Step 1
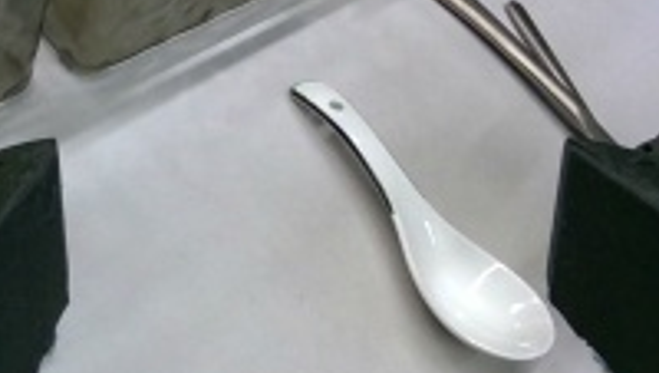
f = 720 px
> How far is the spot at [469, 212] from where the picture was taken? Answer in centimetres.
30.3 cm
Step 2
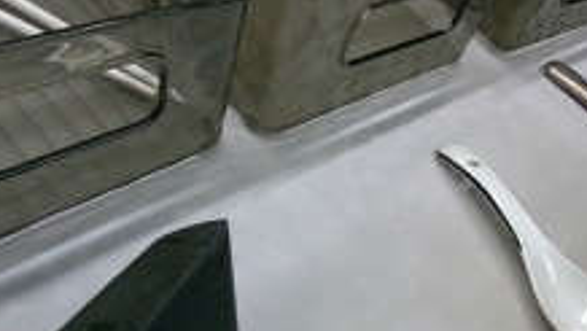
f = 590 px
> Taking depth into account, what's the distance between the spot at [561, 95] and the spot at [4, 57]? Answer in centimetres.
30.1 cm
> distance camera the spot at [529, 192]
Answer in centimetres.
28.3 cm
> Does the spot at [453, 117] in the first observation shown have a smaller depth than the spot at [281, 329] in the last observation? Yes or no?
no
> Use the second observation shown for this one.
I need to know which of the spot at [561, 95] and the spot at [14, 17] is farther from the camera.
the spot at [561, 95]
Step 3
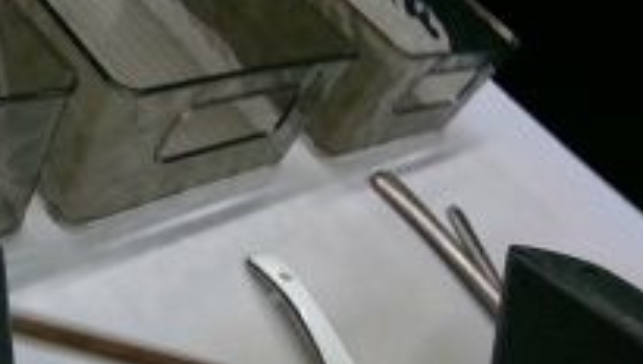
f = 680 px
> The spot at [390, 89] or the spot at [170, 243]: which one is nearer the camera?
the spot at [170, 243]
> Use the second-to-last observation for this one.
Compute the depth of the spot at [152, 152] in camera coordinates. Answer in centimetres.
22.8 cm
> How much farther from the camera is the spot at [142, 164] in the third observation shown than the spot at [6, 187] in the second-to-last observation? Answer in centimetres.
8.0 cm
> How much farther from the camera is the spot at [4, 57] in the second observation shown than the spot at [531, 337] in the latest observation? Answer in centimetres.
6.7 cm
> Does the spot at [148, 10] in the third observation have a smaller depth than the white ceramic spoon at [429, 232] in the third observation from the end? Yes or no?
no
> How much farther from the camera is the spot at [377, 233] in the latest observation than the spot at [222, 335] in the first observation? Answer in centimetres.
16.2 cm
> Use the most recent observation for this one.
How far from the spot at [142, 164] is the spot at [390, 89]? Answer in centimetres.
16.2 cm
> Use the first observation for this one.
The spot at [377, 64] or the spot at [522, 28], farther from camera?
the spot at [522, 28]
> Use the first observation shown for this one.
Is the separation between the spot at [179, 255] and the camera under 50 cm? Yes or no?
yes
